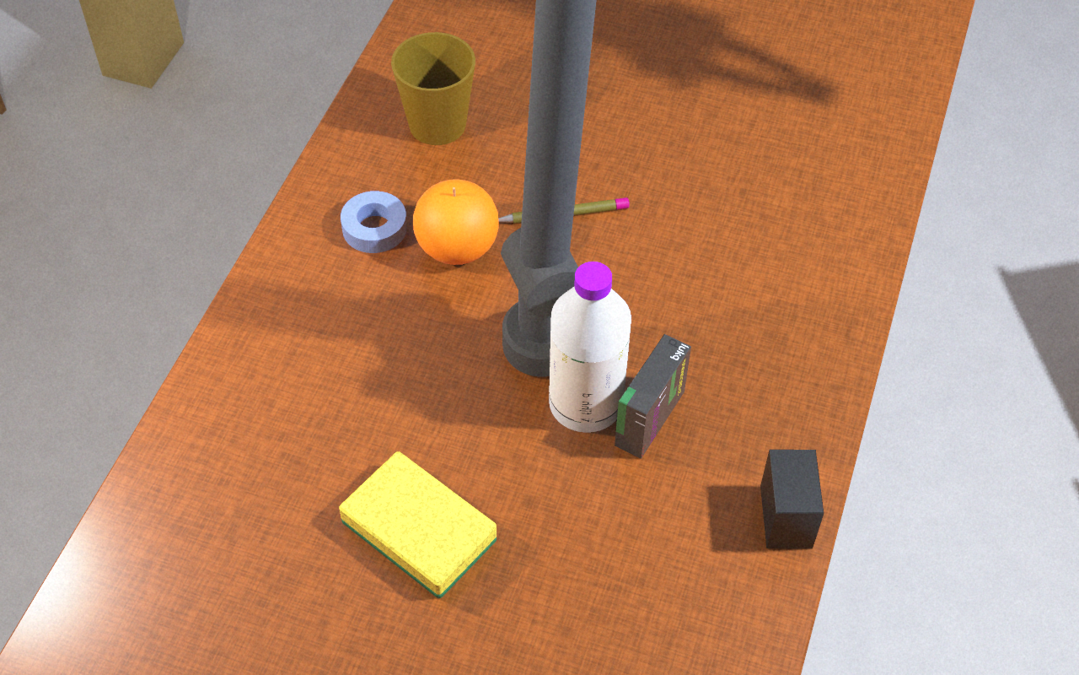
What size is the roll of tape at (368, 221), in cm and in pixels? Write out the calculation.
Real size ≈ 6.2 cm
Edges: (341, 225), (405, 218)
Size in pixels = sqrt((405 - 341)^2 + (225 - 218)^2) = 64 px
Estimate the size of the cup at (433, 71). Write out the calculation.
Real size ≈ 11.2 cm
Edges: (433, 32), (433, 144)
Size in pixels = 144 - 32 = 112 px
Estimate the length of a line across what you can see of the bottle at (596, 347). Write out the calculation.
Real size ≈ 6.5 cm
Edges: (550, 344), (628, 349)
Size in pixels = sqrt((628 - 550)^2 + (349 - 344)^2) = 78 px
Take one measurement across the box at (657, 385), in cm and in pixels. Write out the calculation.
Real size ≈ 10.8 cm
Edges: (618, 447), (685, 343)
Size in pixels = sqrt((685 - 618)^2 + (447 - 343)^2) = 124 px
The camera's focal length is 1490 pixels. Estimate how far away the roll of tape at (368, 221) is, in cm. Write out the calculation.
Distance from the camera = focal length * real size / size in pixels = 1490 * 6.2 / 64 = 144.3 cm
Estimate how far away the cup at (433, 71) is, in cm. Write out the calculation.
Distance from the camera = focal length * real size / size in pixels = 1490 * 11.2 / 112 = 149.0 cm
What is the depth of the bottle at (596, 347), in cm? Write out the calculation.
Distance from the camera = focal length * real size / size in pixels = 1490 * 6.5 / 78 = 124.2 cm
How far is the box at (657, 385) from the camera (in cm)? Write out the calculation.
Distance from the camera = focal length * real size / size in pixels = 1490 * 10.8 / 124 = 129.8 cm
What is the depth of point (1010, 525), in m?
2.319
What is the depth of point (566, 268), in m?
1.257
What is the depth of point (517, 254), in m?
1.275
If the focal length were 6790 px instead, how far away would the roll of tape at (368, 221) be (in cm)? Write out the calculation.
Distance from the camera = focal length * real size / size in pixels = 6790 * 6.2 / 64 = 657.8 cm
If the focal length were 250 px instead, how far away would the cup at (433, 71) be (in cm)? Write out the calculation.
Distance from the camera = focal length * real size / size in pixels = 250 * 11.2 / 112 = 25.0 cm
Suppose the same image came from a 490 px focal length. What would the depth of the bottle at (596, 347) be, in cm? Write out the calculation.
Distance from the camera = focal length * real size / size in pixels = 490 * 6.5 / 78 = 40.8 cm
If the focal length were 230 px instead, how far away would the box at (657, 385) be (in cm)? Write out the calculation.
Distance from the camera = focal length * real size / size in pixels = 230 * 10.8 / 124 = 20.0 cm
